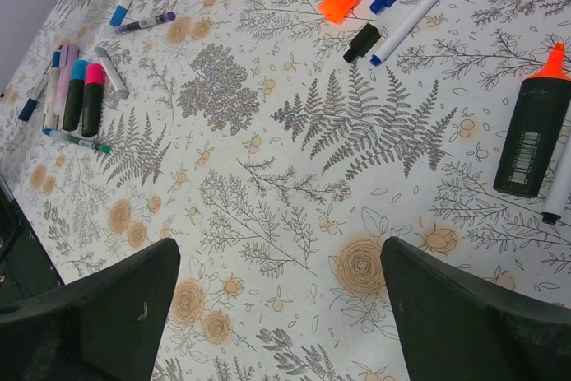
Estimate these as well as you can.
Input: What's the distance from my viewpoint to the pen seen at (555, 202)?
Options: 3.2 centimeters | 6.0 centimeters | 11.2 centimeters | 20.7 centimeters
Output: 20.7 centimeters
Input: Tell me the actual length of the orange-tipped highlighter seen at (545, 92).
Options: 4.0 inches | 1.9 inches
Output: 4.0 inches
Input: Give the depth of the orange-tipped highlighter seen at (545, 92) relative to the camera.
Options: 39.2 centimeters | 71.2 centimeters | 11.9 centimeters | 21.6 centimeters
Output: 21.6 centimeters
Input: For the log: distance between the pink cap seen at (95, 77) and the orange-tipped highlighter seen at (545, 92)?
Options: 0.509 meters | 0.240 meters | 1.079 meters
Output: 0.509 meters
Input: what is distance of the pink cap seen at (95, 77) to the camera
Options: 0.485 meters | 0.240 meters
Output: 0.485 meters
